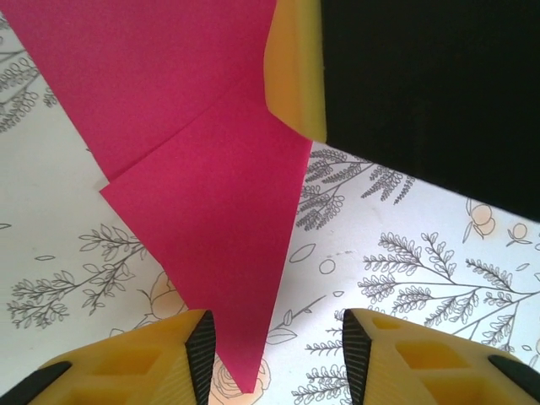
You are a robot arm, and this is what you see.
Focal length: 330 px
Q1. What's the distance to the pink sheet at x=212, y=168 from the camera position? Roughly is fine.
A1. Estimated at 12 centimeters.

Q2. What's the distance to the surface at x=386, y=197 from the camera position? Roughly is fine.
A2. Estimated at 13 centimeters.

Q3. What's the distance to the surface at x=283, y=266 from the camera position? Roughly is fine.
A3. Estimated at 12 centimeters.

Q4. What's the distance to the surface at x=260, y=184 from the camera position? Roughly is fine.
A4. Estimated at 12 centimeters.

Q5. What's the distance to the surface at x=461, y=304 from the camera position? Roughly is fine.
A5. Estimated at 14 centimeters.

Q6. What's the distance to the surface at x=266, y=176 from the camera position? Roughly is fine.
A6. Estimated at 12 centimeters.

